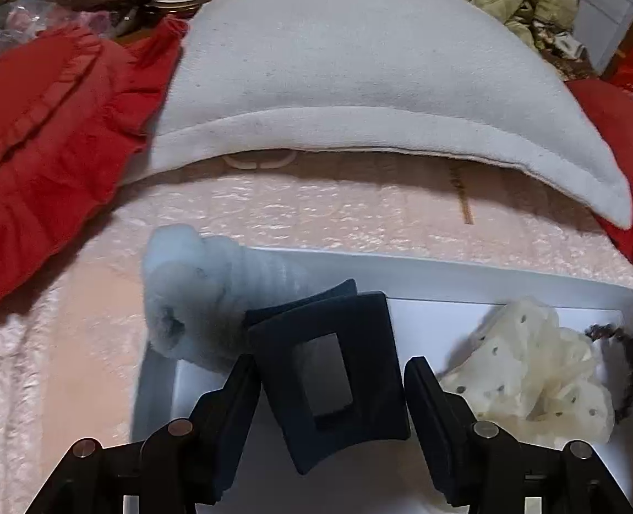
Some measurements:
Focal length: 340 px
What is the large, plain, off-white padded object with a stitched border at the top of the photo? Pillow
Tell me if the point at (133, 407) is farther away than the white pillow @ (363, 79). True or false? False.
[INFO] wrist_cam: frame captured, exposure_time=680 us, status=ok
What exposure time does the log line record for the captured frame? 680 us
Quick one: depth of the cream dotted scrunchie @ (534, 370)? 13.2 cm.
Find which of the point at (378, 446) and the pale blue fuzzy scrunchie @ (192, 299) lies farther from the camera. The point at (378, 446).
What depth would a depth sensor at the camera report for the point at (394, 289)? 17.3 cm.
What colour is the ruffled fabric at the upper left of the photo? The ruffled fabric is red.
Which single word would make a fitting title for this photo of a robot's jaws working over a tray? Gripping
